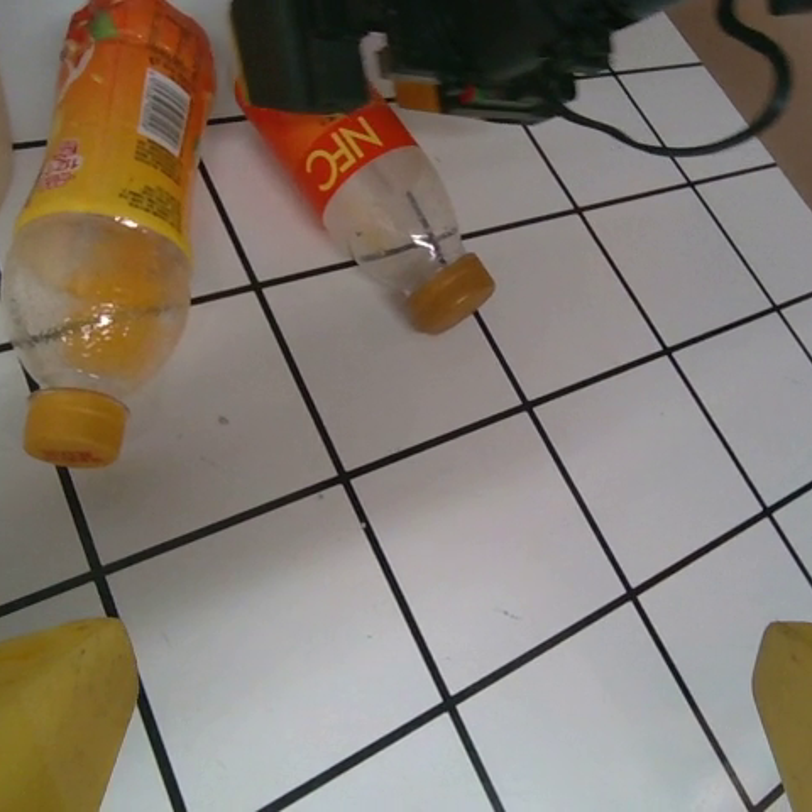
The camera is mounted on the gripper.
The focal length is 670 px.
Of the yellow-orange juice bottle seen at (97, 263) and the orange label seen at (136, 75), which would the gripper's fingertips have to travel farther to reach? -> the orange label
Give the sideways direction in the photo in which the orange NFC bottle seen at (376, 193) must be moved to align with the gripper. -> right
